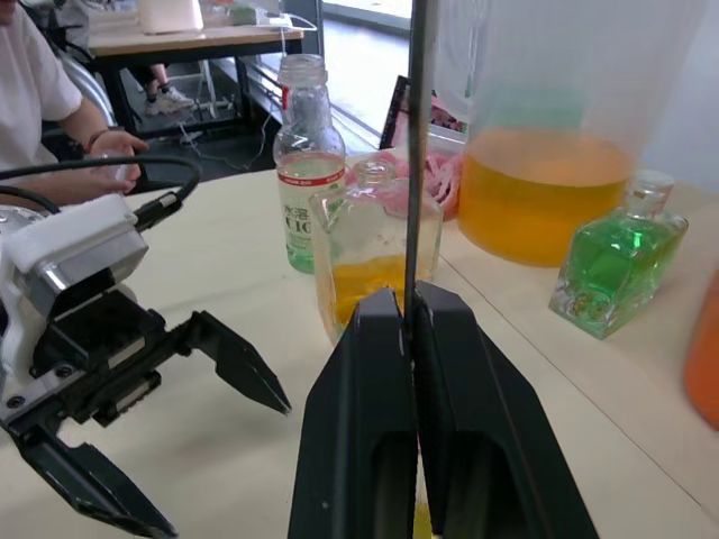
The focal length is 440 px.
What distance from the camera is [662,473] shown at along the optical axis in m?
0.28

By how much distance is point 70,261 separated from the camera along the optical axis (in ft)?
0.55

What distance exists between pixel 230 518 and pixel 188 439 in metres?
0.06

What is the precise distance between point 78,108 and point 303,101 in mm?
944

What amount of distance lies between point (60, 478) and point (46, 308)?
67mm

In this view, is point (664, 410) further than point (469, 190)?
No

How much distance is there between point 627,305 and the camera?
37.1 cm

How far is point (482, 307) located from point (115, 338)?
0.31 meters

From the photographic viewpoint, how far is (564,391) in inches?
13.06

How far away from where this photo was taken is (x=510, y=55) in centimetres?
39.7

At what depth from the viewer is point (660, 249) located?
0.35 m

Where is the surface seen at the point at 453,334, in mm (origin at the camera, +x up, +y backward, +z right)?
(-11, -72, 16)

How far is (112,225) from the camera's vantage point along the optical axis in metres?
0.18

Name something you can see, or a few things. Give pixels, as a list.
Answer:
- thin silver metal bar spoon (417, 146)

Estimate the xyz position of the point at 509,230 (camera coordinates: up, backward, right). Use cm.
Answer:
(3.8, -45.3, 15.5)

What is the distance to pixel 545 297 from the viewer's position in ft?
1.39

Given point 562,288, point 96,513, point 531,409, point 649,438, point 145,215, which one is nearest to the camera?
point 531,409

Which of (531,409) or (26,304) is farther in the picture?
(26,304)
